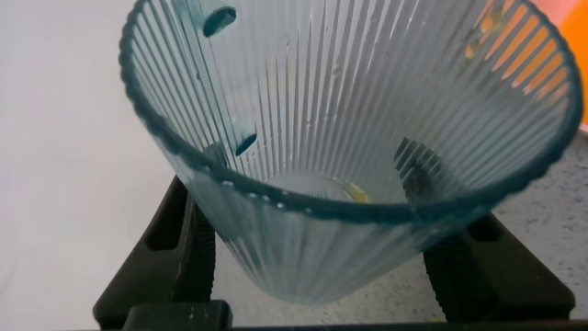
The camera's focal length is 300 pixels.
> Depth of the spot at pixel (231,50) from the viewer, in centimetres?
Roughly 10.0 centimetres from the viewpoint.
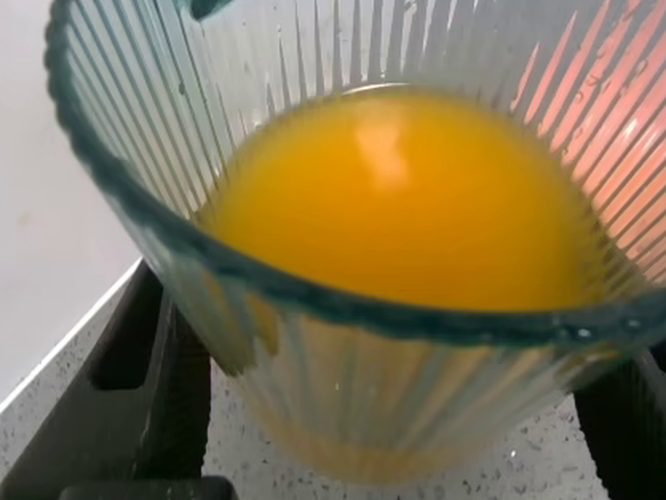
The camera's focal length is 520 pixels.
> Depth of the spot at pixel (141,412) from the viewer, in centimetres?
Roughly 7.0 centimetres from the viewpoint.
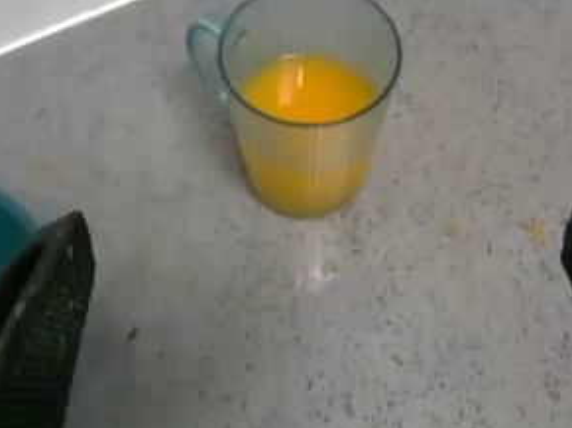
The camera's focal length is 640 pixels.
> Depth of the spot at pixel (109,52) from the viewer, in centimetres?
Roughly 43.0 centimetres from the viewpoint.
